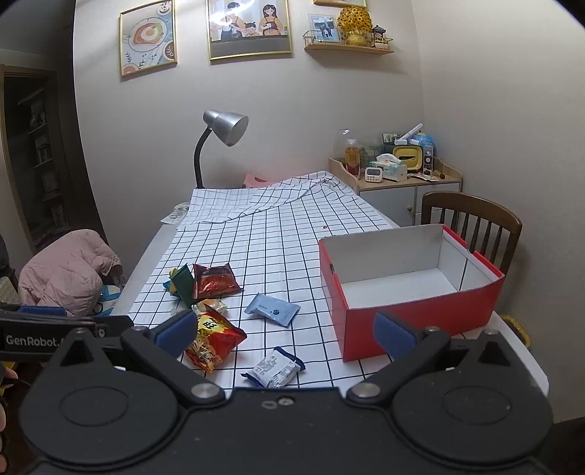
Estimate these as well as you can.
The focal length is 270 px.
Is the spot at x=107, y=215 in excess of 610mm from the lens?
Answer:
Yes.
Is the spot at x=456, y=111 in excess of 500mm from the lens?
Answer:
Yes.
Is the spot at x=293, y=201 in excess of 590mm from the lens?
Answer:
Yes.
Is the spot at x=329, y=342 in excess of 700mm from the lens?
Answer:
No.
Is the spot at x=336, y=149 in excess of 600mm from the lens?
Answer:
Yes.
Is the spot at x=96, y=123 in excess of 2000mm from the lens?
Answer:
No.
